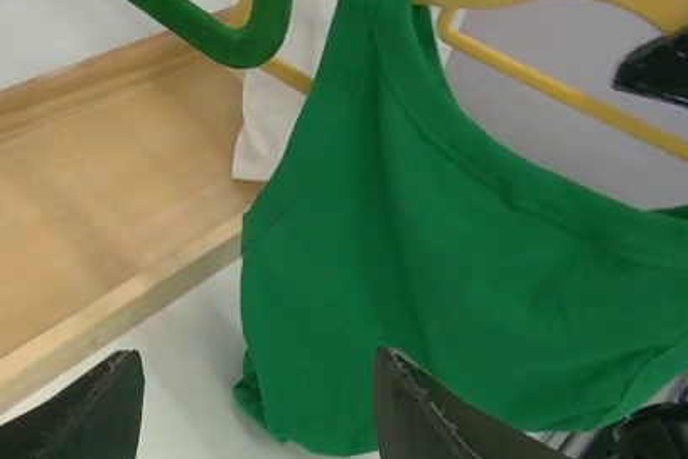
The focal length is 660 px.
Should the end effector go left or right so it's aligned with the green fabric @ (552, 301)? right
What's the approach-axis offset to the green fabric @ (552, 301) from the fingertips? around 5.1 inches
